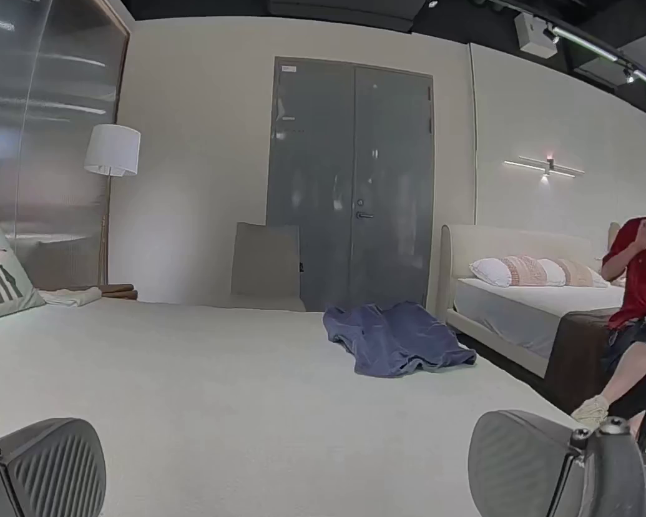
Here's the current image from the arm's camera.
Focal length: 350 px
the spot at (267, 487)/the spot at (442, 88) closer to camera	the spot at (267, 487)
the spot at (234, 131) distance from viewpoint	2.74m
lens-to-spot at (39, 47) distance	1.39m
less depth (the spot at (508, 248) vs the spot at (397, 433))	the spot at (397, 433)
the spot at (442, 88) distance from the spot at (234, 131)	1.94m
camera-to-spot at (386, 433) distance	0.51m
